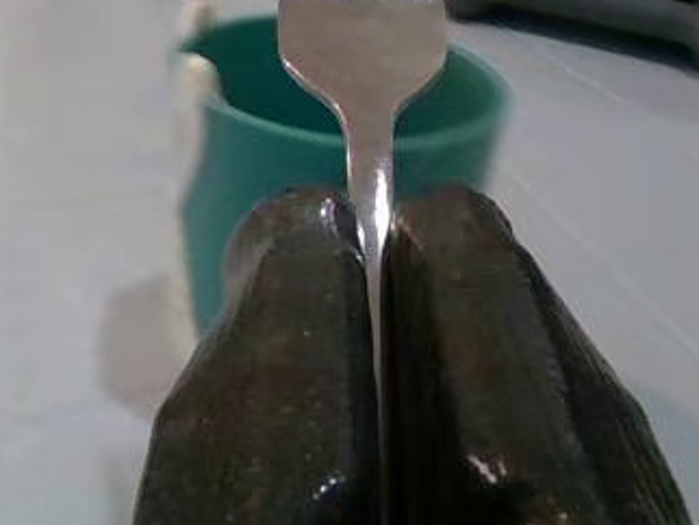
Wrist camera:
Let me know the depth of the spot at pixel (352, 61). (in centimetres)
It's roughly 11.8 centimetres from the lens.
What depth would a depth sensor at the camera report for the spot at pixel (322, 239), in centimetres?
Estimated at 7.9 centimetres.
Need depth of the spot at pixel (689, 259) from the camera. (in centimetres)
That's 33.6 centimetres.
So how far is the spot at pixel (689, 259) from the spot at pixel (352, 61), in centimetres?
roughly 25.3 centimetres
